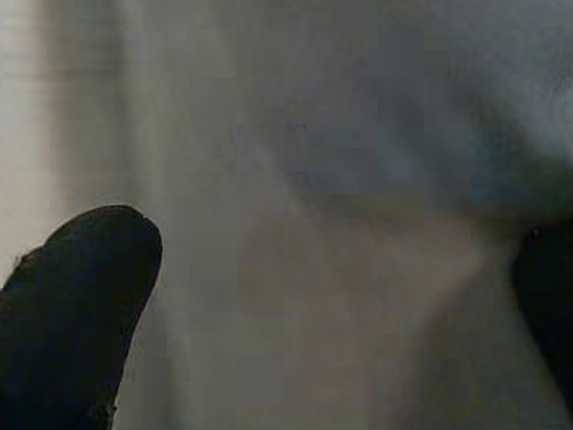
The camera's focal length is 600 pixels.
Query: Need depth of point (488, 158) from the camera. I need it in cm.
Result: roughly 9.4 centimetres
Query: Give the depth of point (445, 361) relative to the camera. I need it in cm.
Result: roughly 10.4 centimetres
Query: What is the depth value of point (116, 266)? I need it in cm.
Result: roughly 8.6 centimetres
